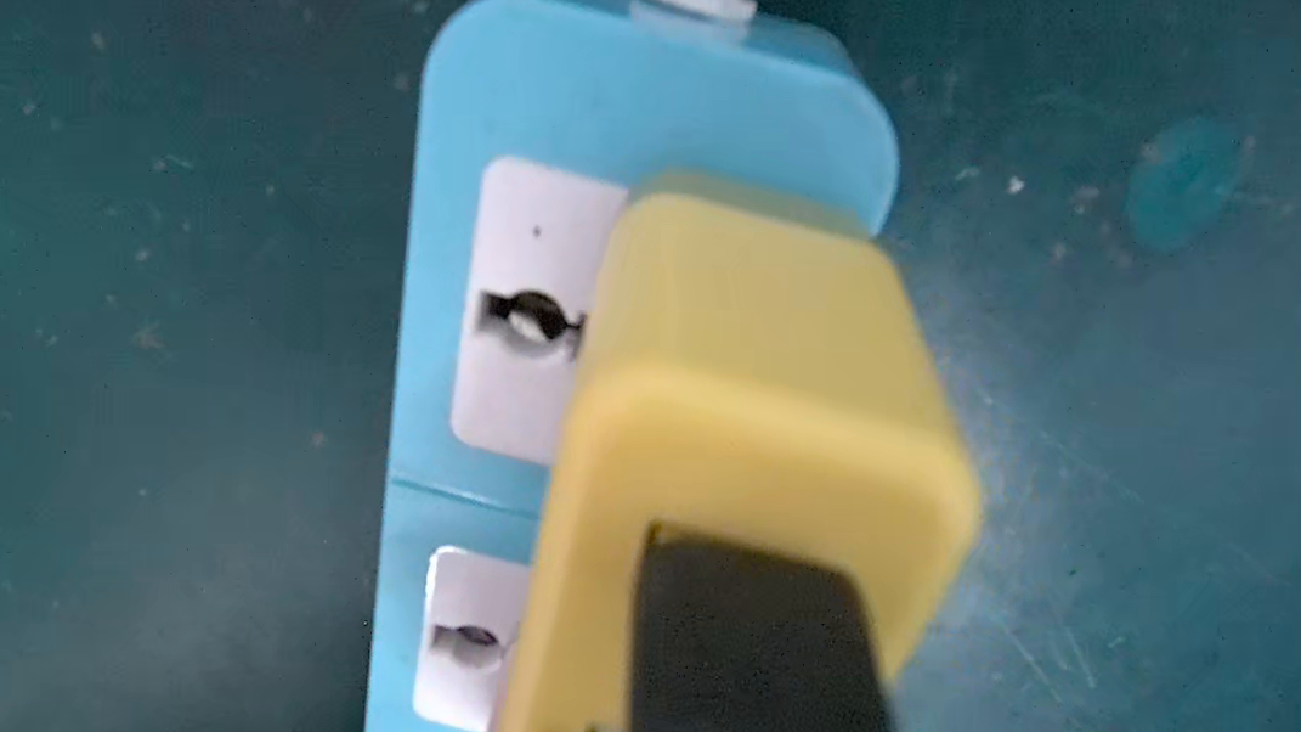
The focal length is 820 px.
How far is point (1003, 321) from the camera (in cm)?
11.7
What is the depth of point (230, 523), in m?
0.159
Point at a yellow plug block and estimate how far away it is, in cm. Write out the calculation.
Pixel: (756, 416)
Edge pixels: (550, 482), (951, 578)
Apparent span = √((951 - 550)² + (578 - 482)²) = 412 px
Actual span ≈ 3.0 cm
Distance = focal length · actual span / apparent span = 820 · 3.0 / 412 = 6.0 cm
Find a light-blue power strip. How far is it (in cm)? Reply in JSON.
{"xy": [570, 77], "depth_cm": 7.9}
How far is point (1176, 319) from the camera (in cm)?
11.3
